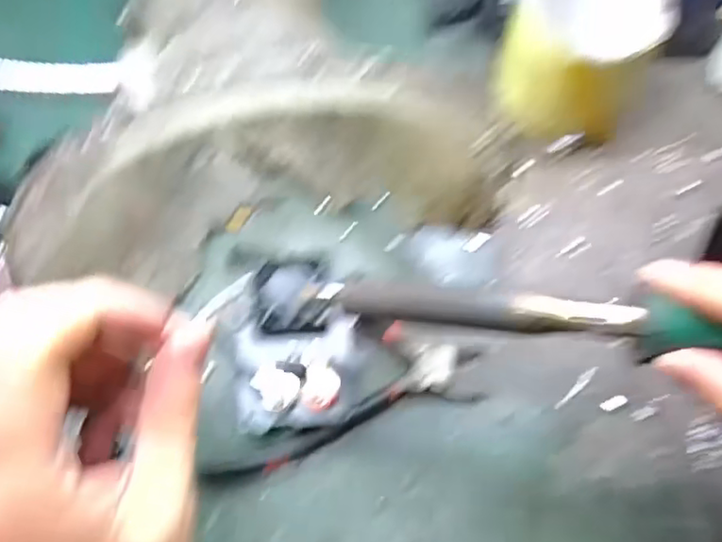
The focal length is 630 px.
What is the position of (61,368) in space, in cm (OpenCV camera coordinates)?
(-8.2, 2.7, 17.2)

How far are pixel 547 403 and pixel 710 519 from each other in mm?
90

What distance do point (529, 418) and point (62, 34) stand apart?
1.263 ft

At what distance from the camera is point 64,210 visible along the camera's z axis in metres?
0.222

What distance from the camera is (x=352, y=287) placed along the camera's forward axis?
26.9 cm

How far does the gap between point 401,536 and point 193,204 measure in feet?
0.666

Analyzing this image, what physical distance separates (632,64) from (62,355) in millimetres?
325

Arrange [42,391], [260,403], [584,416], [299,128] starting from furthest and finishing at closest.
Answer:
[299,128]
[584,416]
[260,403]
[42,391]

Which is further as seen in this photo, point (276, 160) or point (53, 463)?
point (276, 160)

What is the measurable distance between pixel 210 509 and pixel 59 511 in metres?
0.135

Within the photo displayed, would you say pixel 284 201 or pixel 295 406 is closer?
pixel 295 406

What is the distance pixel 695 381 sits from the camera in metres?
0.226

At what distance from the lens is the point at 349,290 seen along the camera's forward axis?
10.56 inches

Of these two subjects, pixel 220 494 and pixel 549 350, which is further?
pixel 549 350

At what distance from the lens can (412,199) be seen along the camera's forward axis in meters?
0.342

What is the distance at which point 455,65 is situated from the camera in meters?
0.429

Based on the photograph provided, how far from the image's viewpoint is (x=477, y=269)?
1.175 feet

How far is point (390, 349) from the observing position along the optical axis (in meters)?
0.329

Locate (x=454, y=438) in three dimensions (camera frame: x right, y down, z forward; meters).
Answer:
(0.047, 0.084, 0.315)

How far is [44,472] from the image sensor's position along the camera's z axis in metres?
0.168

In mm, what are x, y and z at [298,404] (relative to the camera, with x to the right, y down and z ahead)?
(-30, 63, 299)

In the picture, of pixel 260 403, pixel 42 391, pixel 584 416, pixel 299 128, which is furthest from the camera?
pixel 299 128

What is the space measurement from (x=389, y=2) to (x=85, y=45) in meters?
0.210
